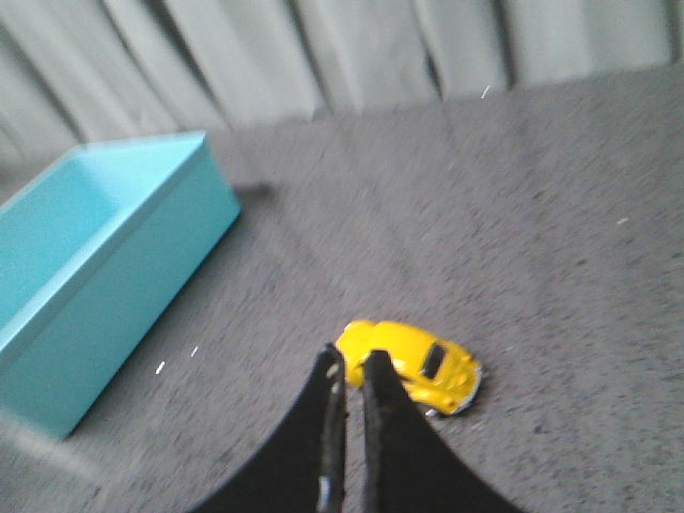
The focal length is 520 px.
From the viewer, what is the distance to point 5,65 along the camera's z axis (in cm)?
92.3

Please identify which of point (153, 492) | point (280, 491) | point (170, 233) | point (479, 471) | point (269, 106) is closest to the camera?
point (280, 491)

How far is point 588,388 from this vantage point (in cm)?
31.4

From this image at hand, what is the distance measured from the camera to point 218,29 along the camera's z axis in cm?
70.2

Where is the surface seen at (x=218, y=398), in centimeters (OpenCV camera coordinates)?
(-9.9, 11.9, 41.0)

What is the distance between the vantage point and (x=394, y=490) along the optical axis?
0.216 ft

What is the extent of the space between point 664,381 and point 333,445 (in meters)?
0.293

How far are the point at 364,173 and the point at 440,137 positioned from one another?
0.306ft

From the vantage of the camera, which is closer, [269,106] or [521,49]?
[521,49]

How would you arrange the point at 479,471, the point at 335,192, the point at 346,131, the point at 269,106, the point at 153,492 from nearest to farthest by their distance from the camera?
the point at 479,471 < the point at 153,492 < the point at 335,192 < the point at 346,131 < the point at 269,106

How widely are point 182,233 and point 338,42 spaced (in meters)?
0.298

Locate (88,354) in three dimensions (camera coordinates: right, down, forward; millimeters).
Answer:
(-218, 92, 445)

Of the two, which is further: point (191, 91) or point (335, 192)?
point (191, 91)

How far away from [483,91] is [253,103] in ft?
1.108

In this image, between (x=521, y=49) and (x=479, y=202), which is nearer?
(x=479, y=202)

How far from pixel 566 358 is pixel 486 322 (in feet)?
0.195

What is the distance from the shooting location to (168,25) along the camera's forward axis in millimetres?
747

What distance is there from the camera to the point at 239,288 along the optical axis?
0.505 m

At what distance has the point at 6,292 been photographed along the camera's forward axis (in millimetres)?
602

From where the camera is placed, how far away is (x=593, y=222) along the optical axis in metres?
0.408

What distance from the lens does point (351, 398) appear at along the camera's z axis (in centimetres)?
9.4

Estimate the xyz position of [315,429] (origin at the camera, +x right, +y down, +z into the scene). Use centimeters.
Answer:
(-0.5, 2.8, 8.1)

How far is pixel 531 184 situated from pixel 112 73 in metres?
0.675
